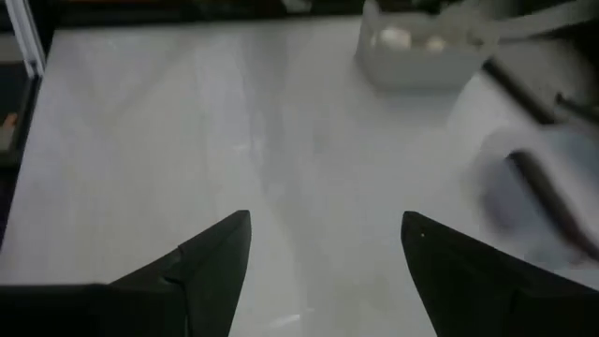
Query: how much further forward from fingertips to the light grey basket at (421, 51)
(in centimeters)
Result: Around 36.6 cm
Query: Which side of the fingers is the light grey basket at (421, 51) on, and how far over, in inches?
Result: 6.3 in to the right
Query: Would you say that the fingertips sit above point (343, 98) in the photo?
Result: No
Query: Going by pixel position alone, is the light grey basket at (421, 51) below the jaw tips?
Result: No
